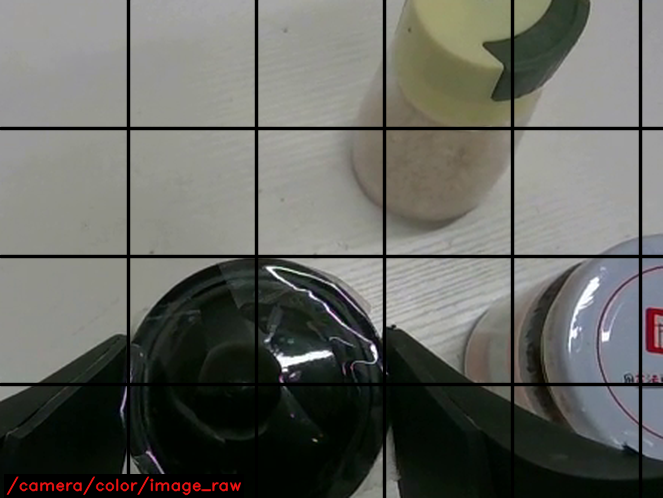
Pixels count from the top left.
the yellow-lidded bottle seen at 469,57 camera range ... 0.16 m
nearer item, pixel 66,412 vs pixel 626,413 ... pixel 66,412
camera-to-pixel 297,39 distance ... 0.28 m
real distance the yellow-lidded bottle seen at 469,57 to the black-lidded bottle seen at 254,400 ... 0.10 m
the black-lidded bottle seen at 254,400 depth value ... 0.11 m
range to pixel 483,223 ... 0.26 m
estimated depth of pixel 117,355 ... 0.12 m
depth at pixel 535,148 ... 0.27 m
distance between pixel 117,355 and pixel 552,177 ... 0.21 m
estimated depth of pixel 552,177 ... 0.26 m
